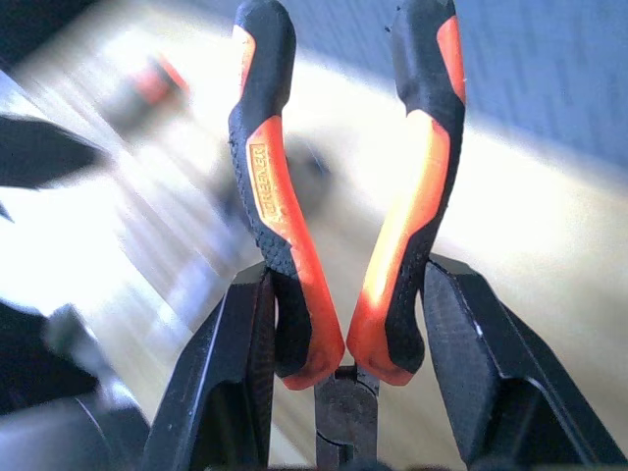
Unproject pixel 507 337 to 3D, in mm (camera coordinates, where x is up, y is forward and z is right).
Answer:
(-17, 66, 34)

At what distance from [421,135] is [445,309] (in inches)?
1.48

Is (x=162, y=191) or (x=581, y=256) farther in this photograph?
(x=162, y=191)

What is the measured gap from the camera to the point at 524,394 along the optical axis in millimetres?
60

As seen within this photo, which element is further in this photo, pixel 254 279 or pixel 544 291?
pixel 544 291

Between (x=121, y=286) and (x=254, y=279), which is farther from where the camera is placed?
(x=121, y=286)

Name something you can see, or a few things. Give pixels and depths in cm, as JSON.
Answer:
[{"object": "pliers", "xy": [293, 225], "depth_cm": 8.5}]

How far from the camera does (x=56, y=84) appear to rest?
1.698 ft

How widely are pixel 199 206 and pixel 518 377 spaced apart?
0.977ft

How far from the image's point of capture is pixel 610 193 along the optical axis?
226 millimetres

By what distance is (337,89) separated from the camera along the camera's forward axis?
0.326 metres

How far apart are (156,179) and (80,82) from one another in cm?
25.2

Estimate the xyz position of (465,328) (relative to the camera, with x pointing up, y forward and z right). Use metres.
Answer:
(-0.017, 0.070, 0.029)

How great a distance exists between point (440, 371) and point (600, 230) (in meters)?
0.197

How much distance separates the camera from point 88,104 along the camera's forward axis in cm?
46.1

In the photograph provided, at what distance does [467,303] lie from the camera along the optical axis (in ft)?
0.237

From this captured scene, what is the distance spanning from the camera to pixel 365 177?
0.927ft

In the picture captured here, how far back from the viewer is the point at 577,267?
21.5 cm
